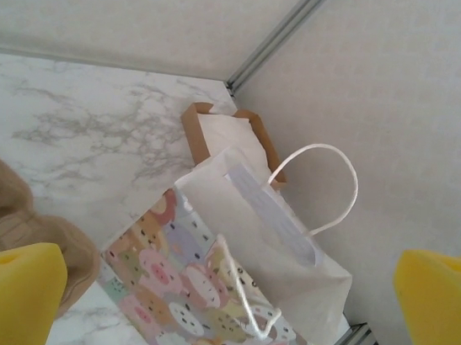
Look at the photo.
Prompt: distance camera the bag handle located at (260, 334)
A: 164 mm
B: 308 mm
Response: B

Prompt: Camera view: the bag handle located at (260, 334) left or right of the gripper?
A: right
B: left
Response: A

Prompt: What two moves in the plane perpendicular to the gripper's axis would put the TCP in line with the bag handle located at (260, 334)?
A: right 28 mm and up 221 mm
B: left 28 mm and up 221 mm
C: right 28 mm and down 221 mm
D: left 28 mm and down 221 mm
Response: C

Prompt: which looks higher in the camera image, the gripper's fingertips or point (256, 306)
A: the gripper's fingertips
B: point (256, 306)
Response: A

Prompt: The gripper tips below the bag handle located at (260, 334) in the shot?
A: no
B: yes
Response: A

